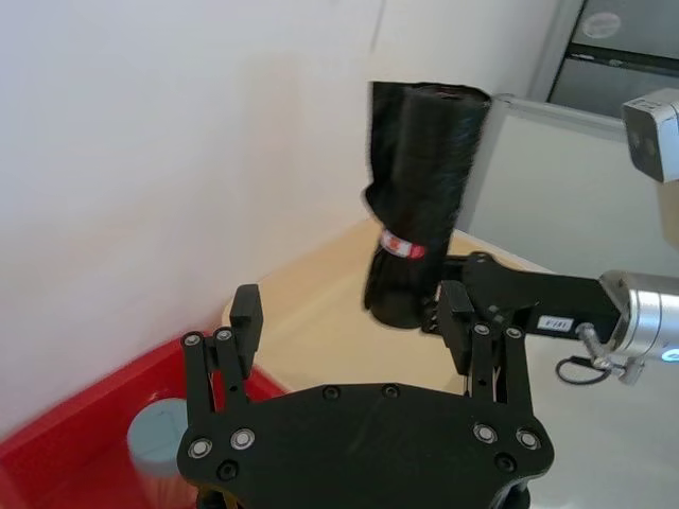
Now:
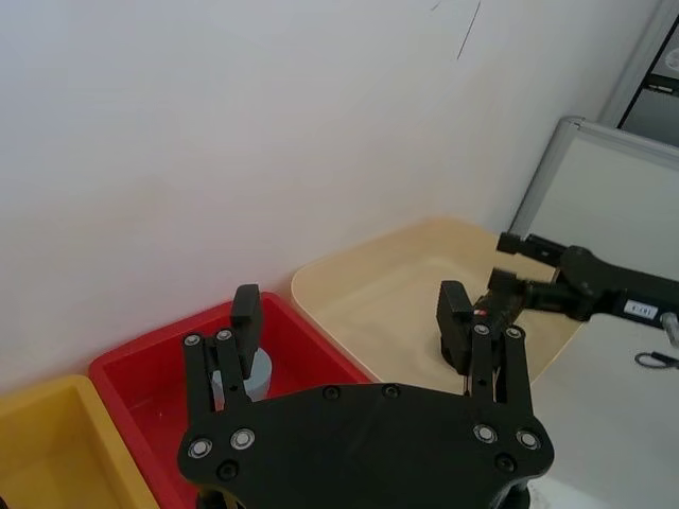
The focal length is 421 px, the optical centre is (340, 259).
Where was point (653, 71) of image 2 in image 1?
[573, 40]
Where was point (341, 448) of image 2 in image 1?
on the gripper
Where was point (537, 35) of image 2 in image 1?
[454, 16]
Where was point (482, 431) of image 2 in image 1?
on the gripper
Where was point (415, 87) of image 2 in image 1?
[329, 87]
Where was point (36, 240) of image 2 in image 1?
out of view
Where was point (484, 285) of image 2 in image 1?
hidden
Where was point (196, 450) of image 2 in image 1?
on the gripper
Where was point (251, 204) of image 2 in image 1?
[157, 242]
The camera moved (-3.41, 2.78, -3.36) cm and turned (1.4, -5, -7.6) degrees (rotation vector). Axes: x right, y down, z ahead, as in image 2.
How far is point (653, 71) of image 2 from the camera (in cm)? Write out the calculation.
In image 1: (573, 40)
Lens distortion: small
Corrected for the turn = (573, 40) rotated by (-1.4, 5, 7.6) degrees = (649, 77)
Parallax in y = 77 - 71 = 6 px, too small to triangulate
Estimated depth ≈ 90.9 cm
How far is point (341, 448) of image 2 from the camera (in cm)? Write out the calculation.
In image 1: it moves with the camera, so can't triangulate
Estimated depth ≈ 9.8 cm
